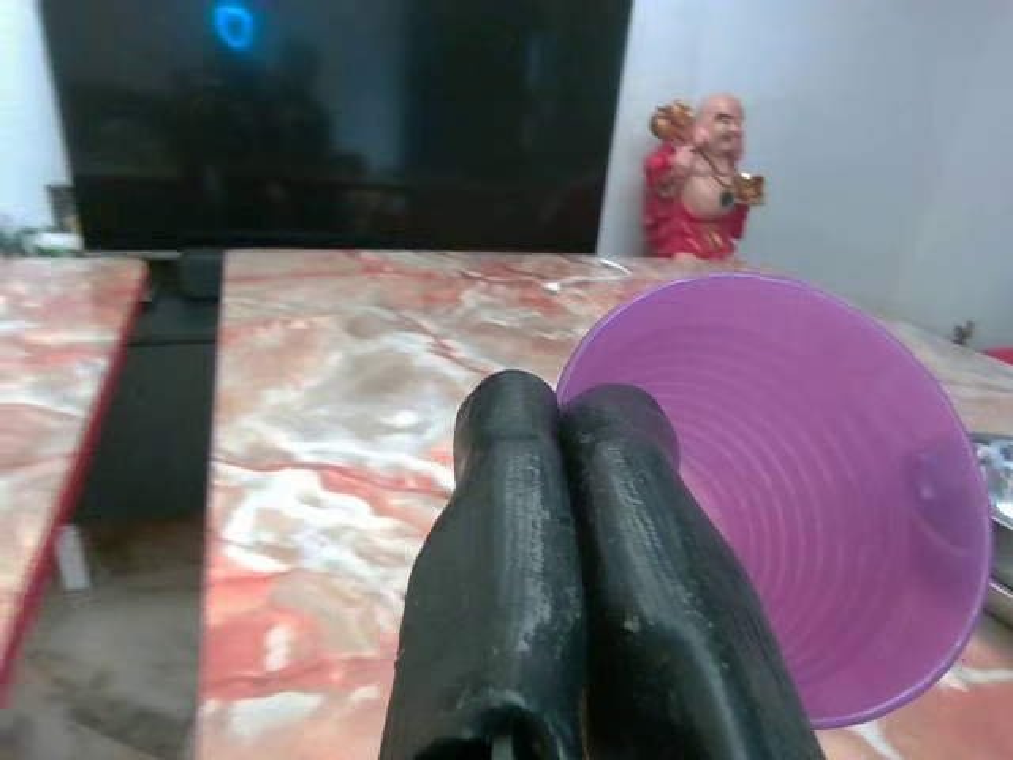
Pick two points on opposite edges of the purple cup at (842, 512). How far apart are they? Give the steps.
Real size: about 7.8 cm
Edges: (666, 284), (955, 657)
Size in pixels = sqrt((955 - 666)^2 + (657 - 284)^2) = 472 px
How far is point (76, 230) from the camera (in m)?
1.197
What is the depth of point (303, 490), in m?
0.372
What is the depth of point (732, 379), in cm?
14.2
